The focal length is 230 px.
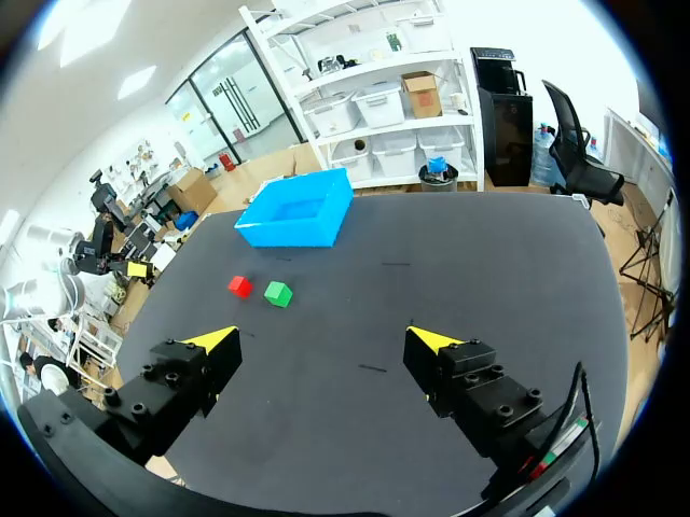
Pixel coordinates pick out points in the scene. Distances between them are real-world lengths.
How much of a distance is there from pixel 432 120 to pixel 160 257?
9.717ft

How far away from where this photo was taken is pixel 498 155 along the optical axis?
1142 millimetres

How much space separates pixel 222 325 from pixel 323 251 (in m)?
0.244

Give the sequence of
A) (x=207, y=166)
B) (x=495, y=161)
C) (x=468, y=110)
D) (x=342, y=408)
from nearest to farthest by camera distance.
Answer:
(x=342, y=408)
(x=468, y=110)
(x=495, y=161)
(x=207, y=166)

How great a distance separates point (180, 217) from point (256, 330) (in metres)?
3.619

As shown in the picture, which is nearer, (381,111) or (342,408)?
(342,408)

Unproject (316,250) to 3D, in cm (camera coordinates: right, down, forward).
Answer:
(-3.0, -0.3, 42.8)

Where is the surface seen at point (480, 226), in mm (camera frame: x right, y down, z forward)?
(243, -42, 318)

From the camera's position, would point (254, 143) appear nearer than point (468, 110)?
No

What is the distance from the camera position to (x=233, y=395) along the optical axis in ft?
0.910

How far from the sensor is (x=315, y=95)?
1.526 meters

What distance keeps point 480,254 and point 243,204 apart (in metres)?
2.651

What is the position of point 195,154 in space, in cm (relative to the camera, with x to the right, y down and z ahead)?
(-287.5, -205.2, 385.4)

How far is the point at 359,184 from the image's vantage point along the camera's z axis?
5.449ft

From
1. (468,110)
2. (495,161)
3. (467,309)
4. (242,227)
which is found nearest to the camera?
(467,309)

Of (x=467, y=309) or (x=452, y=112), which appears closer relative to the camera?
(x=467, y=309)

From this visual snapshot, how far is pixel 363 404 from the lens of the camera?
8.64 inches

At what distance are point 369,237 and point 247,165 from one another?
399.4 centimetres

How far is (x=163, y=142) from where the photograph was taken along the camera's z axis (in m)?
3.239

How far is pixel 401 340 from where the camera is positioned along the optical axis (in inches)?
10.14

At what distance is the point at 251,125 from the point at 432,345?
13.812 ft

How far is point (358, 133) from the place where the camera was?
129.6cm

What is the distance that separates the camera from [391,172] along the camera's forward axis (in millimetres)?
1497
